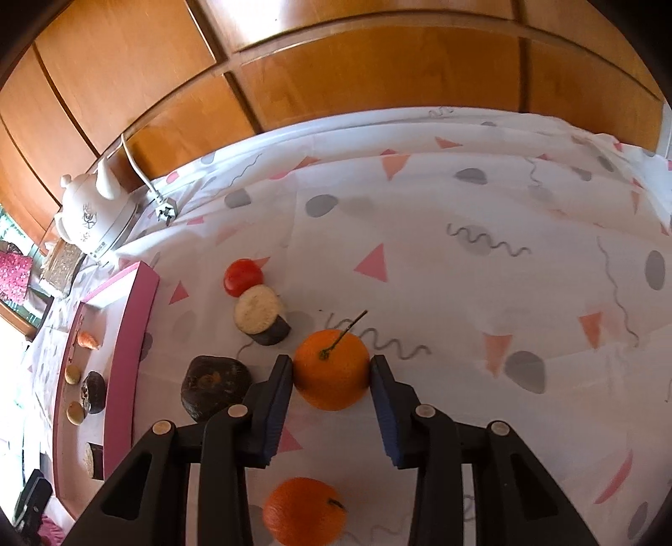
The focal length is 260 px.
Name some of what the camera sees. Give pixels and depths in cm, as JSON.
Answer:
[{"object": "thin brown stem", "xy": [342, 338], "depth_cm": 11.8}]

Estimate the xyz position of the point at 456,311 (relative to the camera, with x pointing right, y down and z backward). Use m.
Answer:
(0.075, 0.011, -0.141)

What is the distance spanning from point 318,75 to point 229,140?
0.560 ft

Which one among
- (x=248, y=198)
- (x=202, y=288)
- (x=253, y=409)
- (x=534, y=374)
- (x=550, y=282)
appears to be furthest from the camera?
(x=248, y=198)

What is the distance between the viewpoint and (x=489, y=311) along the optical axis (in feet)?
0.44

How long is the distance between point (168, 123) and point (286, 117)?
20.6cm

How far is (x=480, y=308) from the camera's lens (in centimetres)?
13.7

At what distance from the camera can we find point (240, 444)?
0.213 ft

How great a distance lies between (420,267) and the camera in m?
0.16

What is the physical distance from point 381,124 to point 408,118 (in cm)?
3.9

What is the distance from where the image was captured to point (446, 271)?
156mm

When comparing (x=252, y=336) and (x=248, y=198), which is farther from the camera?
(x=248, y=198)

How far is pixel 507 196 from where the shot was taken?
16.8cm

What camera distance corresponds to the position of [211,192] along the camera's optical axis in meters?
0.30

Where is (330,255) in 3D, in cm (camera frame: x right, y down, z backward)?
(0.0, -2.8, -18.8)

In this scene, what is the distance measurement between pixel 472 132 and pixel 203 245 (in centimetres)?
32.3

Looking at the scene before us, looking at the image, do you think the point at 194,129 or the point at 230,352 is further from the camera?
the point at 194,129

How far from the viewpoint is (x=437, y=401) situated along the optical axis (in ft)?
0.39
